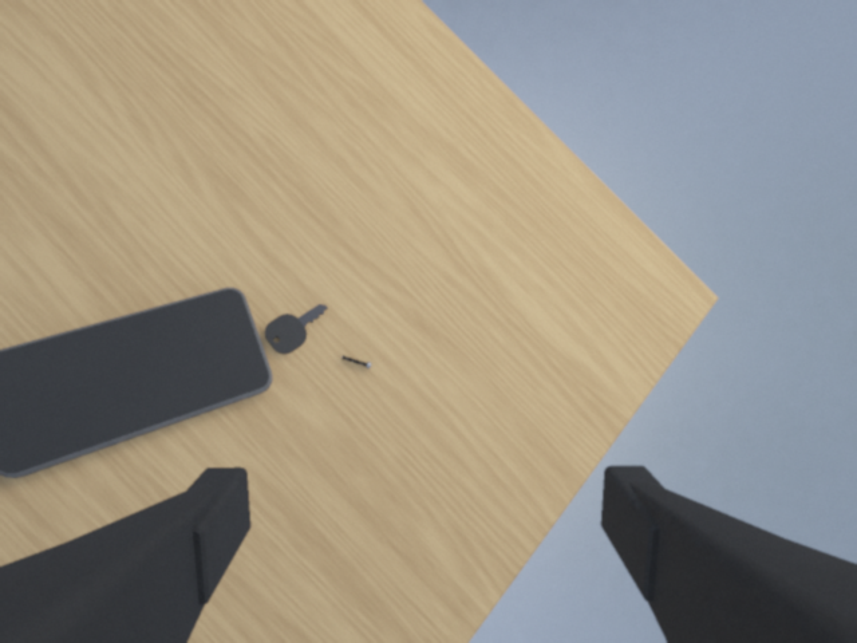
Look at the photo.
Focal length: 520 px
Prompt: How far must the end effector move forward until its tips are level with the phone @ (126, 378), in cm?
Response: 18.8 centimeters

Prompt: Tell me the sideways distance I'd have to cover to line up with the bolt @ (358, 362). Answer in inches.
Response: left 1.7 inches

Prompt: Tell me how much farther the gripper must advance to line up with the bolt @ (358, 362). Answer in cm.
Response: 22.9 centimeters

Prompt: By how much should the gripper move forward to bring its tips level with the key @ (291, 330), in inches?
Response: 9.0 inches

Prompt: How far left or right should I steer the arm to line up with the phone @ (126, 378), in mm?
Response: left 168 millimeters

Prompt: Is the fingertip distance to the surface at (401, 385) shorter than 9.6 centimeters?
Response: no

